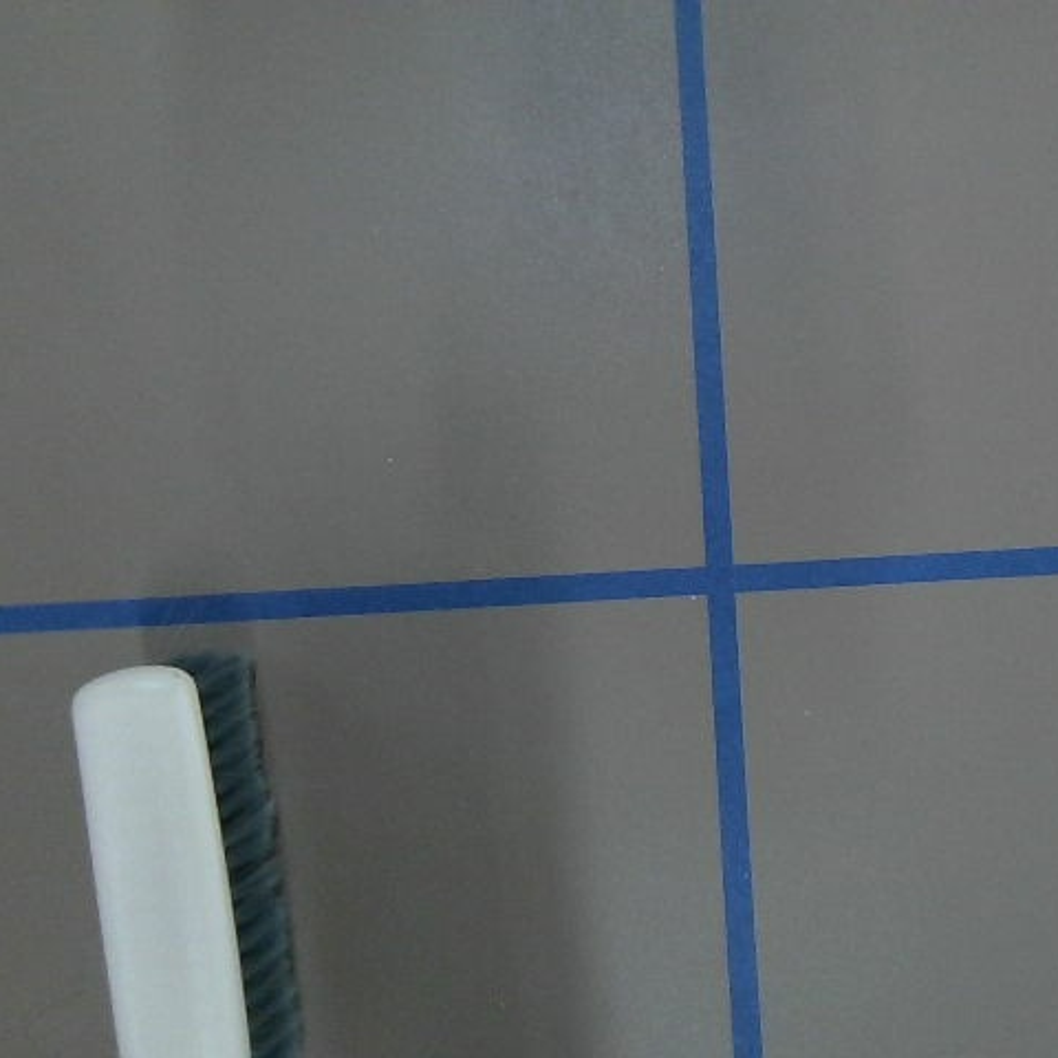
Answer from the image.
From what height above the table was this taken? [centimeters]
roughly 35.8 centimetres
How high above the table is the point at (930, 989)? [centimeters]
roughly 0.0 centimetres
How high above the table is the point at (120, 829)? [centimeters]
roughly 5.2 centimetres
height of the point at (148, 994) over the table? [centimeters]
roughly 5.1 centimetres
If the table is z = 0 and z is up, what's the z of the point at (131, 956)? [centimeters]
roughly 5.1 centimetres
